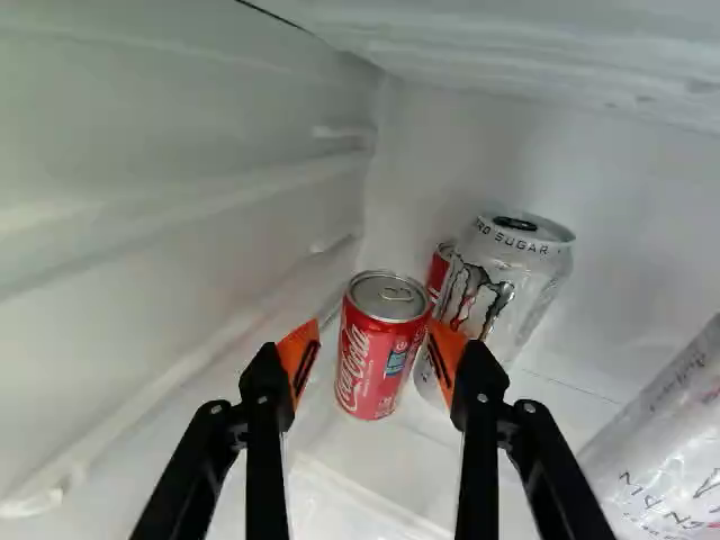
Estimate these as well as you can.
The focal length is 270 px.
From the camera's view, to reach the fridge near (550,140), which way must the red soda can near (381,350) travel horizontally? right
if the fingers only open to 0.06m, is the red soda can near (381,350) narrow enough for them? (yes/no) yes
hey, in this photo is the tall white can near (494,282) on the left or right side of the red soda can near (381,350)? right
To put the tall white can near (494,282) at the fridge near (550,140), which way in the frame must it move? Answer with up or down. up
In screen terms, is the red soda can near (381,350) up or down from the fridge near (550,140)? down
